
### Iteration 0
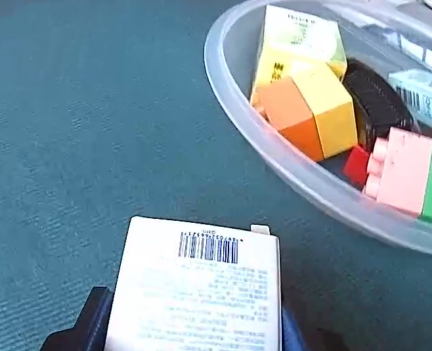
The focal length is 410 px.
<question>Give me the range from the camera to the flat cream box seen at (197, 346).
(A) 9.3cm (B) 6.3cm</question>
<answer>(A) 9.3cm</answer>
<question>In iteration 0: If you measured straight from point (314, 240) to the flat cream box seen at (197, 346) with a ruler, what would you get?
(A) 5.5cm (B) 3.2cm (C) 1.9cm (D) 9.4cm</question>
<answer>(D) 9.4cm</answer>
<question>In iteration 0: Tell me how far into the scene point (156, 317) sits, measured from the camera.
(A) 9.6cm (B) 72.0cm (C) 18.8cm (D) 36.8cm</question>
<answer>(A) 9.6cm</answer>

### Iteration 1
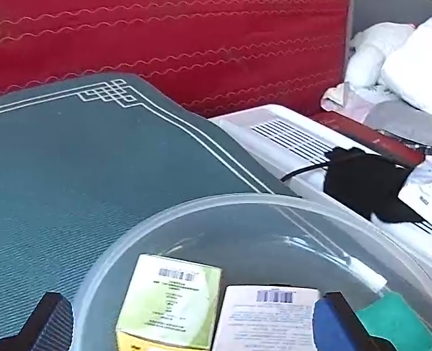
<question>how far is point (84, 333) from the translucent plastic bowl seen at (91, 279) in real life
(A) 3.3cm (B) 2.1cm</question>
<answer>(A) 3.3cm</answer>
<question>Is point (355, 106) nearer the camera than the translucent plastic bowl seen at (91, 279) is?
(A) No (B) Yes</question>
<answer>(A) No</answer>
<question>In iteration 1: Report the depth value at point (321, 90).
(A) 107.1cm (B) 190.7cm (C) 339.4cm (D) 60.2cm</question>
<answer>(A) 107.1cm</answer>
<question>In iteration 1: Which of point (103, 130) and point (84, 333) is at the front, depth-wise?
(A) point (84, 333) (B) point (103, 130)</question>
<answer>(A) point (84, 333)</answer>
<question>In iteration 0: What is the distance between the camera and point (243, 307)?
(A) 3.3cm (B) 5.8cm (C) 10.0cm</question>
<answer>(C) 10.0cm</answer>
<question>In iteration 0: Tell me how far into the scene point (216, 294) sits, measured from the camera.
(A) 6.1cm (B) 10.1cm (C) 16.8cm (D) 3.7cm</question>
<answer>(B) 10.1cm</answer>
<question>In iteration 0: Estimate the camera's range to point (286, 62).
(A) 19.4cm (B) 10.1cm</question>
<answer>(A) 19.4cm</answer>
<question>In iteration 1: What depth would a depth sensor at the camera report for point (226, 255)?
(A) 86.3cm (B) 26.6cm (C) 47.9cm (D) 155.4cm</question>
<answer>(B) 26.6cm</answer>
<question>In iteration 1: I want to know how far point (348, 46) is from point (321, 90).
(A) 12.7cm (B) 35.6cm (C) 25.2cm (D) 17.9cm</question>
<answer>(D) 17.9cm</answer>
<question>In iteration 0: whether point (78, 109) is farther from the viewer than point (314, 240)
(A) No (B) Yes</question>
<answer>(B) Yes</answer>
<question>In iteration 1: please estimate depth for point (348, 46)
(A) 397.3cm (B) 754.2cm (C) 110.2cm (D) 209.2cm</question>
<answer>(C) 110.2cm</answer>
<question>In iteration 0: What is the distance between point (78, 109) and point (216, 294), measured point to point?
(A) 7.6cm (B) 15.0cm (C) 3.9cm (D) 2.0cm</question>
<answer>(B) 15.0cm</answer>
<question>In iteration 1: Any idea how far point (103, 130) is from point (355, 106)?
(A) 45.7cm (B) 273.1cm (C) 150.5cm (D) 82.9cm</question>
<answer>(D) 82.9cm</answer>
